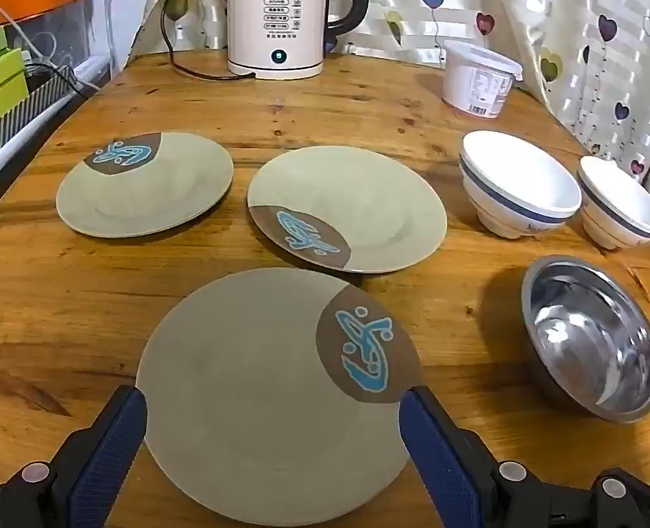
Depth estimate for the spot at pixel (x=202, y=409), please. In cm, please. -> 18.1 cm
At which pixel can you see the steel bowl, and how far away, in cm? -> (x=592, y=338), 24.4 cm
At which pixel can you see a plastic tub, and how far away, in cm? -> (x=479, y=79), 46.0 cm
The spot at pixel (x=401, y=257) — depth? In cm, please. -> 26.0 cm
